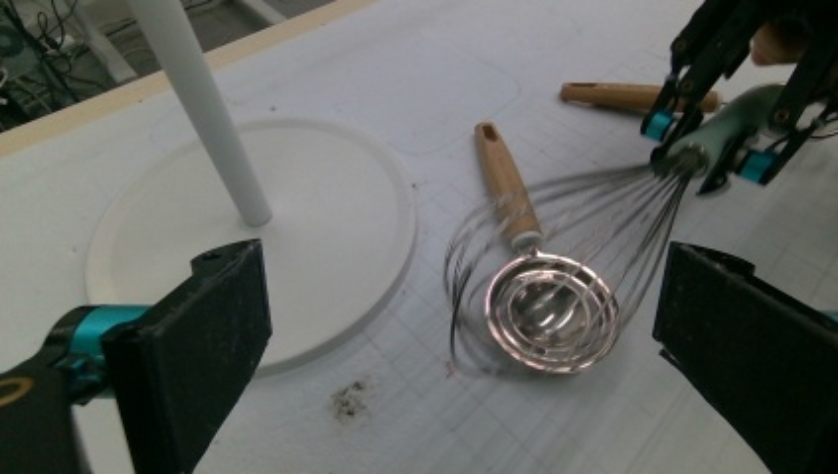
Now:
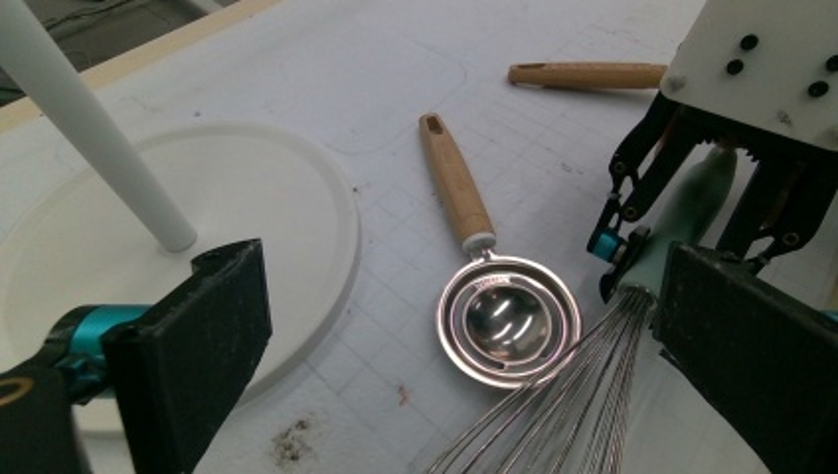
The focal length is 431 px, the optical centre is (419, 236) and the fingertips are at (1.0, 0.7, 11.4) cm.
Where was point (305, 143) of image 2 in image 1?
[371, 140]
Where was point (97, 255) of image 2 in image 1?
[185, 224]
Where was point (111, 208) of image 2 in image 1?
[198, 185]
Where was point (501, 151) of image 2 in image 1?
[550, 161]
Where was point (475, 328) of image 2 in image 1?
[519, 316]
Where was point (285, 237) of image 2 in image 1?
[350, 224]
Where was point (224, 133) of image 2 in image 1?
[297, 127]
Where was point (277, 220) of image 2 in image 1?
[344, 207]
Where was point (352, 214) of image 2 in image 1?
[411, 207]
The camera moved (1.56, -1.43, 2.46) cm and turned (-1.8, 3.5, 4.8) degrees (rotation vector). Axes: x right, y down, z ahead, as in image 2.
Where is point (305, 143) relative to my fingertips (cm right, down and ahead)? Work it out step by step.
In image 1: (371, 140)
Lens distortion: small
Corrected for the turn = (371, 140) rotated by (1.8, -3.5, -4.8) degrees = (335, 130)
Disparity in x = 335 - 305 = 30 px
Pixels from centre = 335 - 419 = -84 px
Depth = (focal length * move right - pixels from centre * move ahead) / disparity = (431 * 1.56 - (-84) * 2.46) / 30 = (672.36 - (-206.64)) / 30 = 879 / 30 = 29.3 cm
Right of the camera = (x - centre x) * depth / focal length = (305 - 419) * 29.3 / 431 = -7.7 cm
Down from the camera = (y - centre y) * depth / focal length = (143 - 236) * 29.3 / 431 = -6.3 cm
From the fingertips = (right, down, depth) - fingertips = (-7.7, -6.3, 29.3) - (1.0, 0.7, 11.4) = (-8.7, -7.0, 17.9) cm
If I closed now, would that point be between the fingertips? no
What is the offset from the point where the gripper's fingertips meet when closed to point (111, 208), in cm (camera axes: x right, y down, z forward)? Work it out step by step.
In image 1: (198, 185)
Lens distortion: small
Corrected for the turn = (198, 185) rotated by (1.8, -3.5, -4.8) degrees = (159, 190)
Disparity in x = 159 - 111 = 48 px
Pixels from centre = 159 - 419 = -260 px
Depth = (focal length * move right - pixels from centre * move ahead) / disparity = (431 * 1.56 - (-260) * 2.46) / 48 = (672.36 - (-639.6)) / 48 = 1311.96 / 48 = 27.3 cm
Right of the camera: about -19.7 cm
Down from the camera: about -1.8 cm
From the fingertips = (right, down, depth) - fingertips = (-19.7, -1.8, 27.3) - (1.0, 0.7, 11.4) = (-20.7, -2.5, 15.9) cm
If I closed now, would that point be between the fingertips? no
